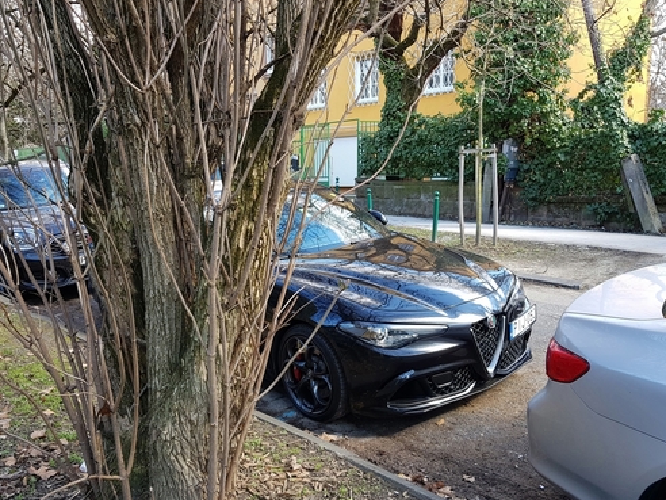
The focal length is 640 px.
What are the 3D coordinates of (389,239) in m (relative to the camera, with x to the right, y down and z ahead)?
(0.51, -0.10, 5.85)

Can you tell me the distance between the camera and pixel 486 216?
15.5 meters

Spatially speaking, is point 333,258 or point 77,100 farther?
point 333,258

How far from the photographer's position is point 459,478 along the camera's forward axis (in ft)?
12.3

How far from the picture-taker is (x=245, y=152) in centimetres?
252

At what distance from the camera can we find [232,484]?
108 inches

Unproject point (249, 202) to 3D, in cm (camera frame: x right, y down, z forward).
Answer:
(-34, -19, 258)

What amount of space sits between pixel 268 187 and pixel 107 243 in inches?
27.8

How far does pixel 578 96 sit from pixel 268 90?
44.9ft

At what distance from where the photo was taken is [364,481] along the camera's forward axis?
3.32m

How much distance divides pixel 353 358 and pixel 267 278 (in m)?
1.65

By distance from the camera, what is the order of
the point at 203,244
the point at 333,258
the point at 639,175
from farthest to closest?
the point at 639,175
the point at 333,258
the point at 203,244

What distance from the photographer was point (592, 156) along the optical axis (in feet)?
45.5

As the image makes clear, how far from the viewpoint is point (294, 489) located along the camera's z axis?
321cm

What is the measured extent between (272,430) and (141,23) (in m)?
2.64

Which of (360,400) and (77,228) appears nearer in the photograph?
(77,228)

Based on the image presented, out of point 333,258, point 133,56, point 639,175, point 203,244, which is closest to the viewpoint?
point 133,56

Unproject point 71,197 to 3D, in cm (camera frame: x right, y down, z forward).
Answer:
(-106, -21, 256)

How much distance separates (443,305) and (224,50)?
2602 mm

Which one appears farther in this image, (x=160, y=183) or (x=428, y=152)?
(x=428, y=152)

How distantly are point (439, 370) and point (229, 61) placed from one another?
2642 millimetres

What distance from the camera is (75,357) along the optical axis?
2625 mm

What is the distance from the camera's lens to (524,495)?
3.58m
